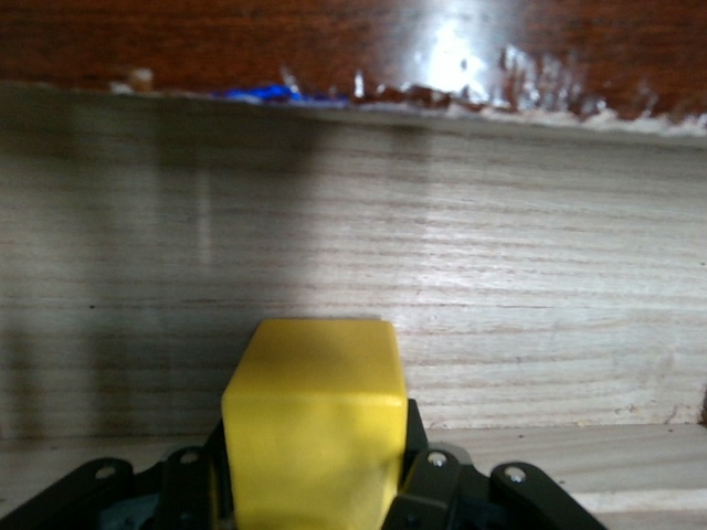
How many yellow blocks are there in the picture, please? Just one.
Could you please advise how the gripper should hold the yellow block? Firmly, by its opposite sides.
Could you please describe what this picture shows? A yellow block sits between the black jaws of a gripper, in front of a pale wood-grained surface with a glossy, chipped reddish-brown wooden edge above it.
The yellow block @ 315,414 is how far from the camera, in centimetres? 11.4 cm
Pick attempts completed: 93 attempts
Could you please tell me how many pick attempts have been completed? So far, 93 pick attempts have been completed.
